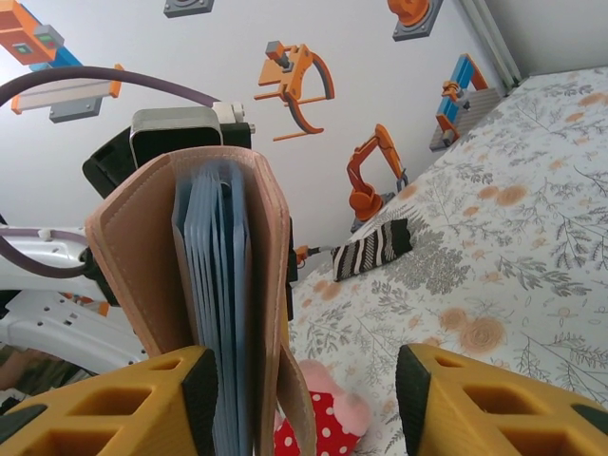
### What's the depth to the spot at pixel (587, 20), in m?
Approximately 0.623 m

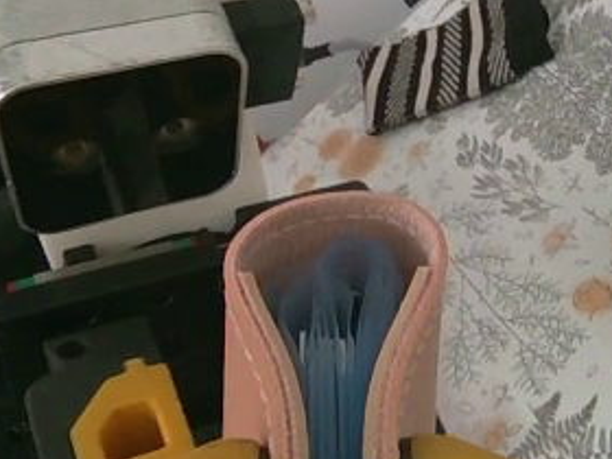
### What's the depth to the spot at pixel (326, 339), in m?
Approximately 0.097 m

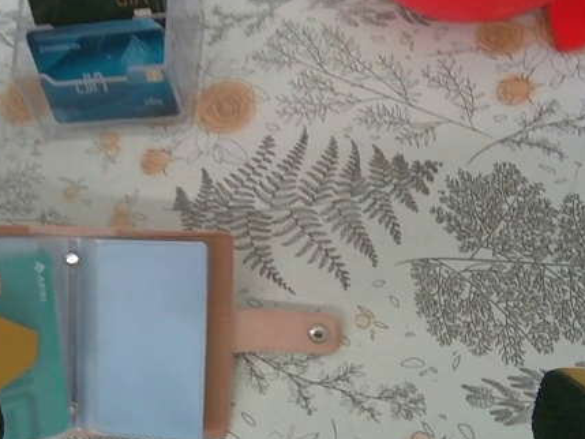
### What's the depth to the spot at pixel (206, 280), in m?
Approximately 0.252 m

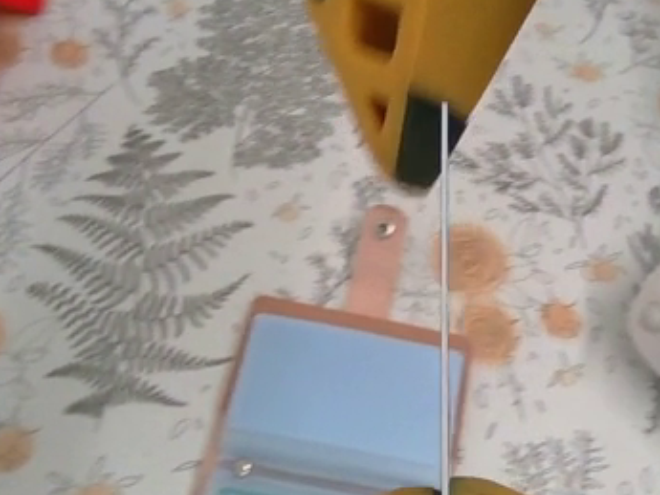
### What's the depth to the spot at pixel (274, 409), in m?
Approximately 0.320 m

